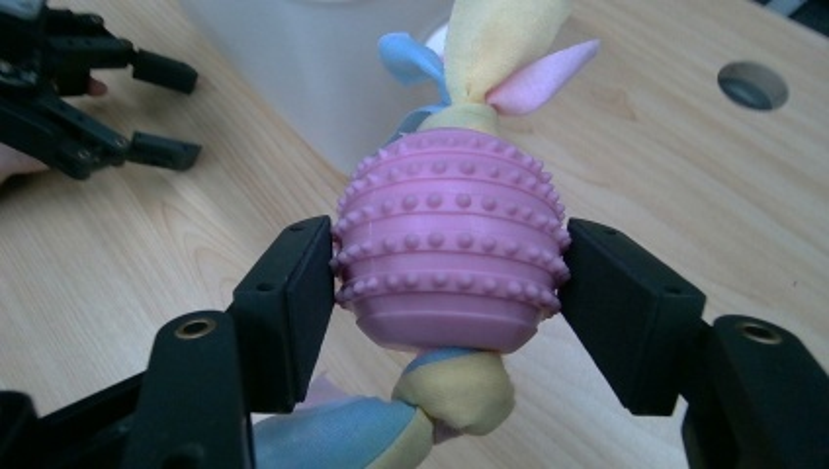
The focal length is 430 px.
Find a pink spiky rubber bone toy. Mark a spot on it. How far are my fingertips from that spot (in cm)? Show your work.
Where the fingertips would meet: at (447, 259), depth ~ 11.2 cm
Pink spiky rubber bone toy: at (450, 233), depth ~ 7.3 cm
Forward = object depth - fingertip depth = 7.3 - 11.2 = -3.9 cm
Right of the fingertips ~ -0.3 cm
Down from the fingertips ~ -0.7 cm
Straight-line distance = sqrt(forward**2 + right**2 + down**2) = sqrt((-3.9)**2 + (-0.3)**2 + (-0.7)**2) = 4.0 cm
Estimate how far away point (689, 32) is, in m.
0.347
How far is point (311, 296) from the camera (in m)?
0.080
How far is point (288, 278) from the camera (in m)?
0.071
